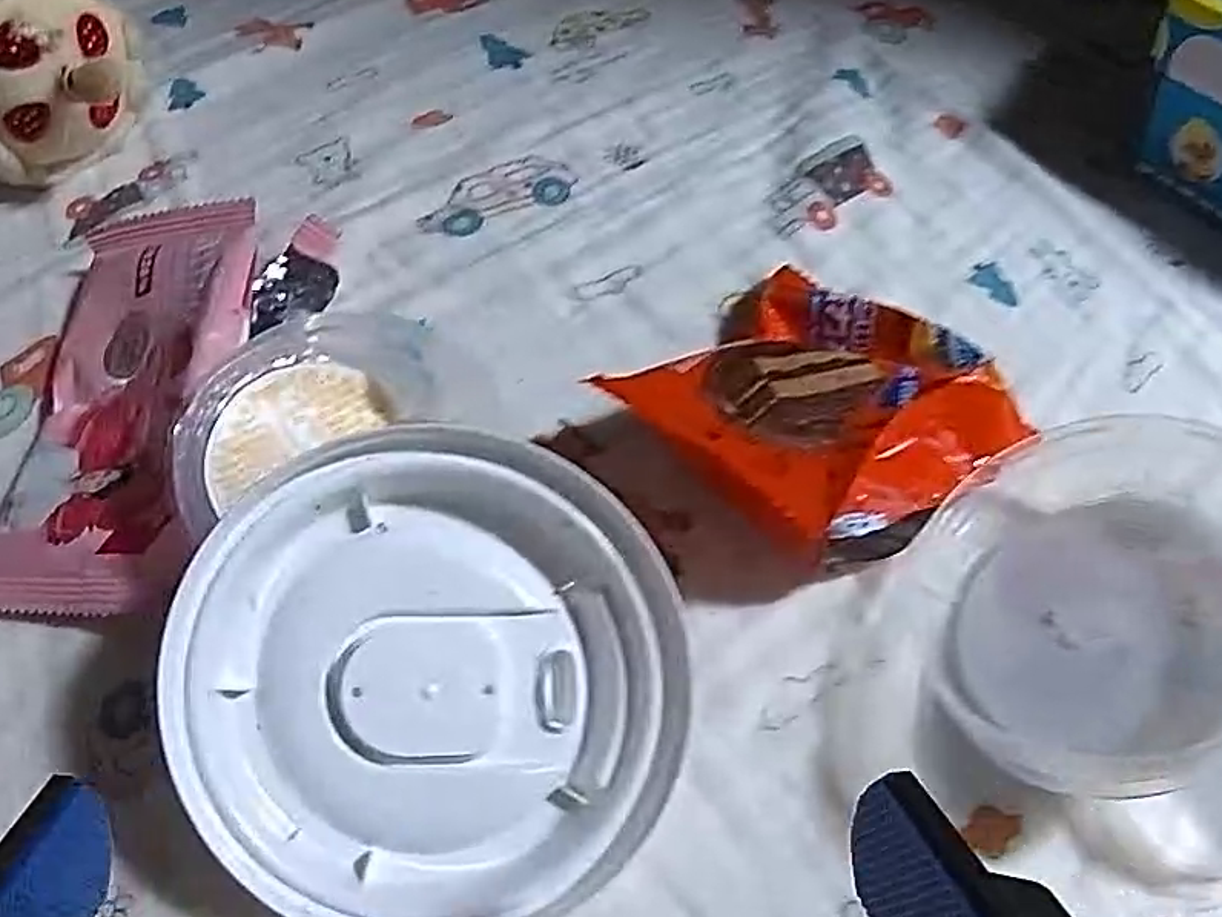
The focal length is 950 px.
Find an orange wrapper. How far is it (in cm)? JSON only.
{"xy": [829, 406], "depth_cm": 19.7}
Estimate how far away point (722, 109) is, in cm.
30.9
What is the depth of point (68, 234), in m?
0.306
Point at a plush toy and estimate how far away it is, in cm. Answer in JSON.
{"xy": [31, 77], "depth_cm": 27.7}
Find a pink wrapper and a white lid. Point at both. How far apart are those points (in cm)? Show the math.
Pink wrapper: at (114, 430), depth ~ 23.7 cm
White lid: at (421, 684), depth ~ 17.5 cm
Difference in the image plane ~ 10.1 cm
Depth difference = 23.7 - 17.5 = 6.2 cm
Distance = sqrt(difference in the image plane**2 + depth difference**2) = sqrt(10.1**2 + 6.2**2) = 11.9 cm
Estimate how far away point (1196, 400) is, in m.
0.218
